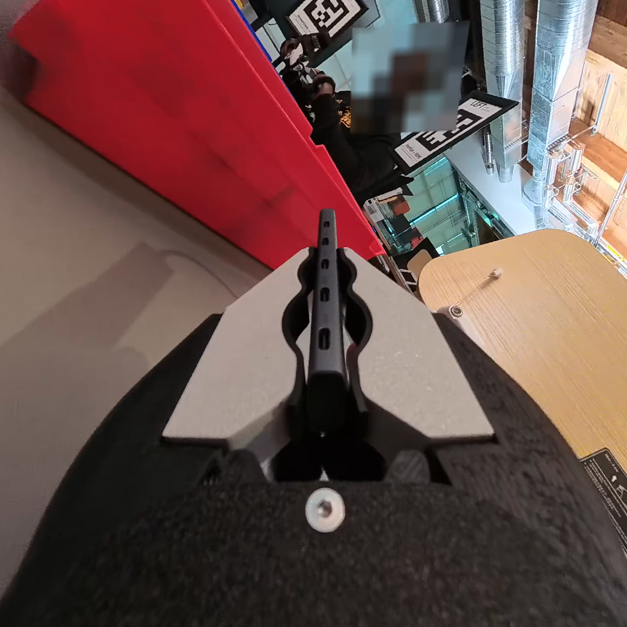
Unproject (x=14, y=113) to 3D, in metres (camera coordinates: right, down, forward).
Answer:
(-0.140, -0.095, 0.154)

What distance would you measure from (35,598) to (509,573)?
6.4 centimetres

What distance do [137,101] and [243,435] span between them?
0.599 ft

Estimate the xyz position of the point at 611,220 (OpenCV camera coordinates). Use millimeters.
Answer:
(4181, -1307, 4257)

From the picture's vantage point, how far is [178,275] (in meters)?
0.201

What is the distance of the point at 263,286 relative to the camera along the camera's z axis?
10.8 centimetres

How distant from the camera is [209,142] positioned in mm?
192

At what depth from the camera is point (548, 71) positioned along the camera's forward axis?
281.7 centimetres

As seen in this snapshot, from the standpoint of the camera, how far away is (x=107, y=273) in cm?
15.8

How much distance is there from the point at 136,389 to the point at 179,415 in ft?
0.045

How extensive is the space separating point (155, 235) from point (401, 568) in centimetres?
20.6

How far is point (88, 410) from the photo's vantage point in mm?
123

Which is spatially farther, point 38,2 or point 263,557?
point 38,2

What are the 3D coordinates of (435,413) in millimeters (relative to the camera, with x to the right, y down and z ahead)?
(26, 20, 69)

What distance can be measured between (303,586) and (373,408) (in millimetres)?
32

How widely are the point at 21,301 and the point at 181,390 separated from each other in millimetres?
87

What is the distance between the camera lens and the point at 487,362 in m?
0.078

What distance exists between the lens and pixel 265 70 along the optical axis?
13.41 inches

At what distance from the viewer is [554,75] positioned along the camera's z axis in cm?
278.9
